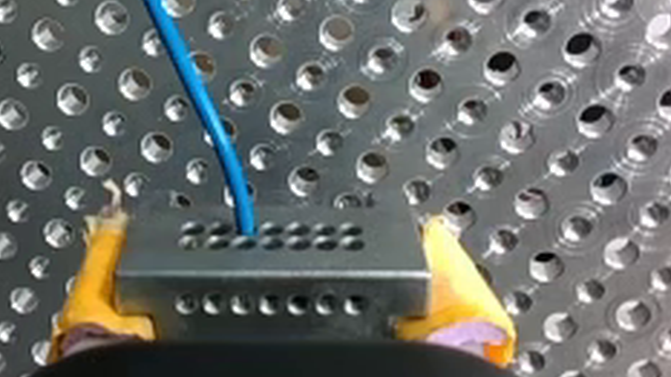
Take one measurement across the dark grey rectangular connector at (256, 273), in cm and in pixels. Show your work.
Real span ≈ 4.0 cm
Endpoints: (119, 273), (427, 273)
Span in the image = 427 − 119 = 308 px
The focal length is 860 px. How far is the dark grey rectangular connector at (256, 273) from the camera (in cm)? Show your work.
Depth = focal length × real span / span in the image = 860 × 4.0 / 308 = 11.2 cm
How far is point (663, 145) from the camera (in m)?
0.231
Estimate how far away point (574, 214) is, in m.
0.242
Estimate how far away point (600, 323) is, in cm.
25.1
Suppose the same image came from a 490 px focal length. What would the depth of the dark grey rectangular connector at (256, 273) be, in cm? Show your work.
Depth = focal length × real span / span in the image = 490 × 4.0 / 308 = 6.4 cm
